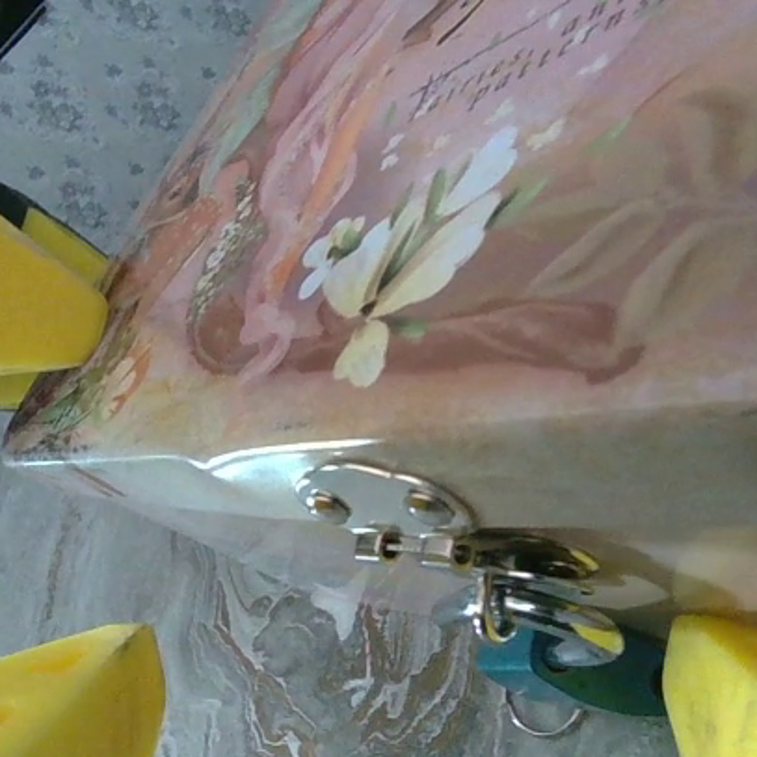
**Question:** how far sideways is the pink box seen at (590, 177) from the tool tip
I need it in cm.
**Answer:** Right: 1.5cm

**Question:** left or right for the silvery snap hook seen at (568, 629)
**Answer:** Right

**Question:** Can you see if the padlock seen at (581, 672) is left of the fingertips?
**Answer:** Nope

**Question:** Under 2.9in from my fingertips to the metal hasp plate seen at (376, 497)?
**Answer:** Yep

